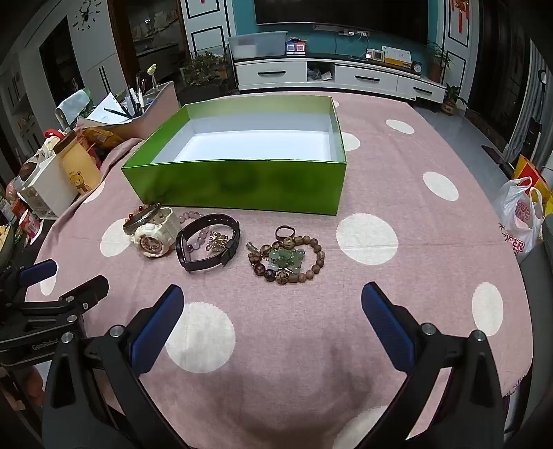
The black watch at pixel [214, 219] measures 6.6 centimeters across.
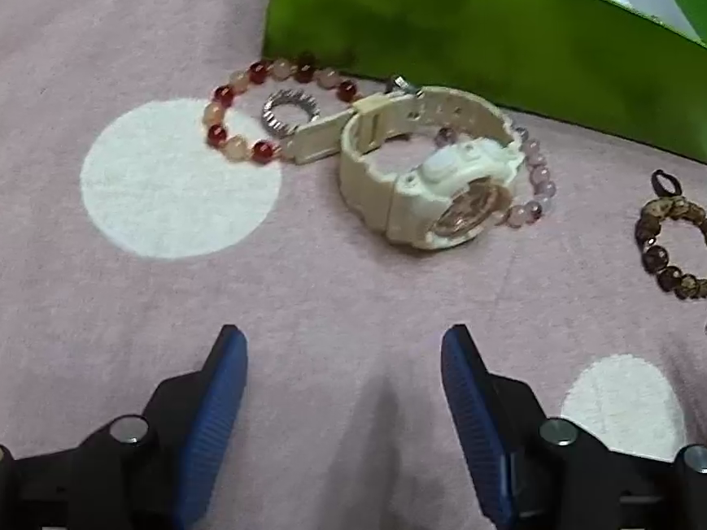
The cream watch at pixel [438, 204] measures 6.1 centimeters across.
